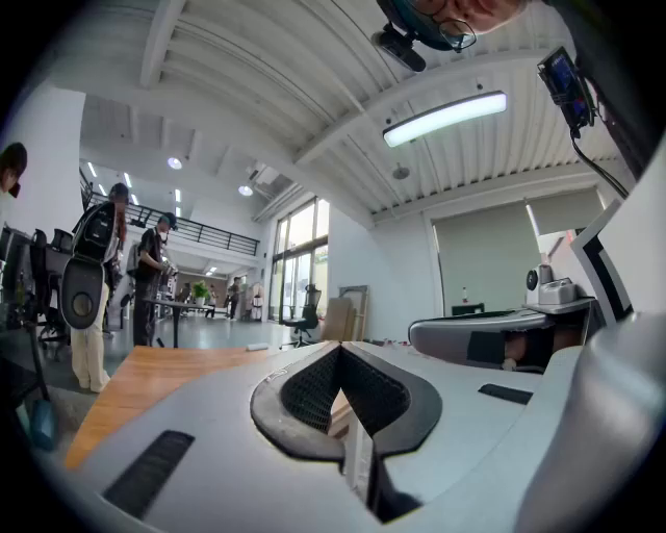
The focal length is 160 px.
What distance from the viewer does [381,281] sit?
276.5 cm

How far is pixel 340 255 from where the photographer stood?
348.5 centimetres

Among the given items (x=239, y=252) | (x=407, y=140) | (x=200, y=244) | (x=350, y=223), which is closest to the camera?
(x=407, y=140)

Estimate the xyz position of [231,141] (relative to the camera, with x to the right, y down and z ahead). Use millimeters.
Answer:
(-1039, -1242, 1149)

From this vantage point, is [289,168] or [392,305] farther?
[392,305]

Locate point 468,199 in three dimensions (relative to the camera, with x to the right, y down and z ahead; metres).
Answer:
(2.203, -1.098, 2.033)

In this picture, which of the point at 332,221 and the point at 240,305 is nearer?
the point at 332,221

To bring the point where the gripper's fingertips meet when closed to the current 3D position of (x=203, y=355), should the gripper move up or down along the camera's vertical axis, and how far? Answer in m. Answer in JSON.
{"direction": "down", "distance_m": 0.516}

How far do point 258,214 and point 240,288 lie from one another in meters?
3.121

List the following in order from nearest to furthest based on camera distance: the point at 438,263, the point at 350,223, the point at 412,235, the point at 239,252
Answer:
the point at 438,263, the point at 412,235, the point at 350,223, the point at 239,252

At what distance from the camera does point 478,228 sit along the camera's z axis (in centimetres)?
199.3

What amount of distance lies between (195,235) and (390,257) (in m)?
6.364

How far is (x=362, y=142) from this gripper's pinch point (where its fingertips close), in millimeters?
2027

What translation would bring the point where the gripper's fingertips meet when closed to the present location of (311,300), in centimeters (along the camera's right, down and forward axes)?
(-45.6, 59.5, 274.1)

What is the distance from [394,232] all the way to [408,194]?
0.738 meters

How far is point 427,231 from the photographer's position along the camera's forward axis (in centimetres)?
243.3

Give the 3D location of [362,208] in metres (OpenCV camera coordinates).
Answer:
(0.483, -1.024, 2.718)

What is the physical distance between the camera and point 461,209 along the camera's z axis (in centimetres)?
210.8

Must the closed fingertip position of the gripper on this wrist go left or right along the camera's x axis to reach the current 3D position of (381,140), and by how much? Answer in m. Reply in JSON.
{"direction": "right", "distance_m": 0.501}

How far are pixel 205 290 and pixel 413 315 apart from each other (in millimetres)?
2916

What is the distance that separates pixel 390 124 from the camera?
4.062 ft

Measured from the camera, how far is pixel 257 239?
6338 mm

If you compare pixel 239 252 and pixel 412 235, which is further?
pixel 239 252

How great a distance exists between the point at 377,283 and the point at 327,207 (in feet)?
9.844

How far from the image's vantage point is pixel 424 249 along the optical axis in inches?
95.18

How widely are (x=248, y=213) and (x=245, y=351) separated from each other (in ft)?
21.799

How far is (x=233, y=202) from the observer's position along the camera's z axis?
220.00 inches
